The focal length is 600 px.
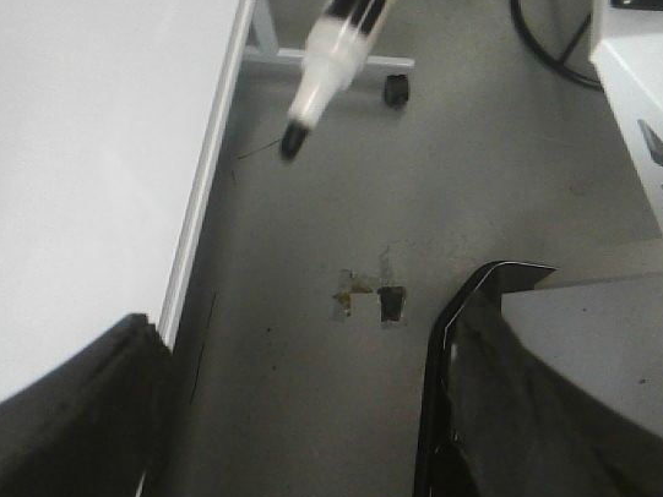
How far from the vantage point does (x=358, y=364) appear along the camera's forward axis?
108.0 centimetres

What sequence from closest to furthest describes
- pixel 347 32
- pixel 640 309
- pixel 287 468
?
pixel 347 32 < pixel 640 309 < pixel 287 468

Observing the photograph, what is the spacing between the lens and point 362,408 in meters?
1.058

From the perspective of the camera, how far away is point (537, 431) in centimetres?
8.7

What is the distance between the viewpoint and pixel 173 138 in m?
0.454

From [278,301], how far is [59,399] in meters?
1.041

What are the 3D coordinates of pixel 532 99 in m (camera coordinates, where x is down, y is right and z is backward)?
(-0.297, 0.399, -1.204)

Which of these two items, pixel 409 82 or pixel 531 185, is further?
pixel 409 82

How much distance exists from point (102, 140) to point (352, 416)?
77.0 cm

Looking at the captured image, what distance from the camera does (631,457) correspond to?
7.3 cm

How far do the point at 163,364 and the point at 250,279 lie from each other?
1.019 metres

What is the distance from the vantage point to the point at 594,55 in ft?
1.387

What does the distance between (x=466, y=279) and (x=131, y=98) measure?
31.37 inches

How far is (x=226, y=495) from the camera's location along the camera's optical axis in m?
1.032

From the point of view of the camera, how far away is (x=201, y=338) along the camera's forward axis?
3.633ft

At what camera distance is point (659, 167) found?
0.467 metres

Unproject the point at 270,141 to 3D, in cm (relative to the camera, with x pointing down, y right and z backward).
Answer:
(-21.8, -12.4, -120.6)

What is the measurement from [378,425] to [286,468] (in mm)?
171

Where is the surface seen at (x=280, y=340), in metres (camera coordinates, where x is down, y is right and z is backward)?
(0.168, -0.094, -1.098)

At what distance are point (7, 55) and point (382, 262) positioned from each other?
83.8cm

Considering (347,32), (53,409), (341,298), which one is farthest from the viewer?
(341,298)

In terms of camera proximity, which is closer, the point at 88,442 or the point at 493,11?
the point at 88,442

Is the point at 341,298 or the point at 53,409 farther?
the point at 341,298
